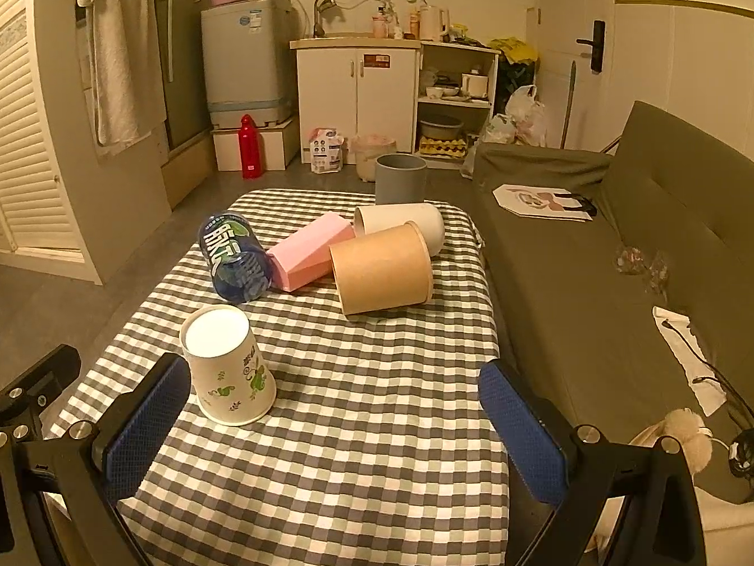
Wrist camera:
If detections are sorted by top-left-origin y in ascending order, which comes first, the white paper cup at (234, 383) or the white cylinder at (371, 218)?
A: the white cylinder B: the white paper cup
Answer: A
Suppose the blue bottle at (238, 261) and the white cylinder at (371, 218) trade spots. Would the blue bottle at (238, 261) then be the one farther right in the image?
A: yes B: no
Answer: A
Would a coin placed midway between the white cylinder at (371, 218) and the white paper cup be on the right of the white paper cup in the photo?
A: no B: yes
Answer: B
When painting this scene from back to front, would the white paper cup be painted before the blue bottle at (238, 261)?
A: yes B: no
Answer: B
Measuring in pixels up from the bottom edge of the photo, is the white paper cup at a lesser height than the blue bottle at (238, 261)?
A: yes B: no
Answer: A
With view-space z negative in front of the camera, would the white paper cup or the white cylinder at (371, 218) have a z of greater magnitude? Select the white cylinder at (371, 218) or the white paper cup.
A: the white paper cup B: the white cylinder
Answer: B
